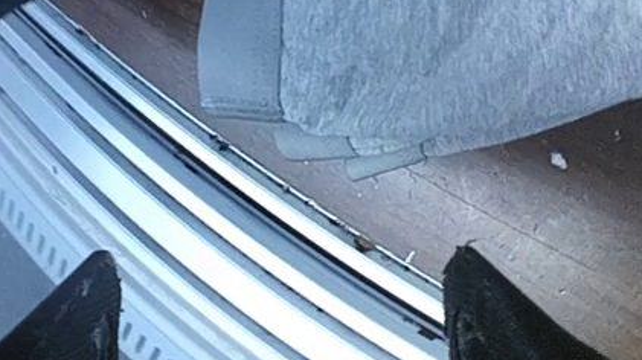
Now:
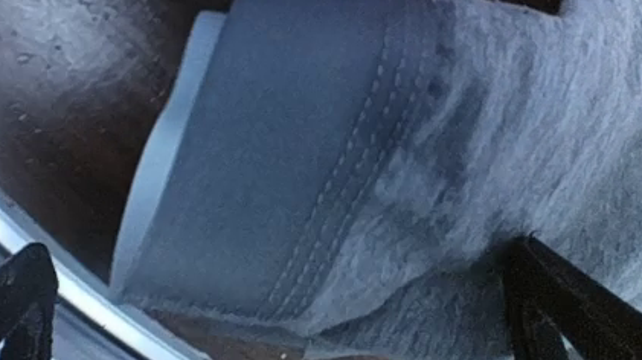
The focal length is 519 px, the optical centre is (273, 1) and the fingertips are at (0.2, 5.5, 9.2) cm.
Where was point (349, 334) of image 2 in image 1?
[314, 121]
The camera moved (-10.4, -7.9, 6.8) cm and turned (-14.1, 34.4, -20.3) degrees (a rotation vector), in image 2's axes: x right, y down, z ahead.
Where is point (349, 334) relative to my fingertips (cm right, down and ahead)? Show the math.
In image 1: (314, 121)
Lens distortion: too large to triangulate
Depth by eye ≈ 8.4 cm
Right of the camera ≈ 1.4 cm
Down from the camera ≈ 6.3 cm
From the fingertips = (right, down, depth) - fingertips = (1.4, 6.3, 8.4) - (0.2, 5.5, 9.2) = (1.2, 0.8, -0.8) cm
Between the fingers? yes
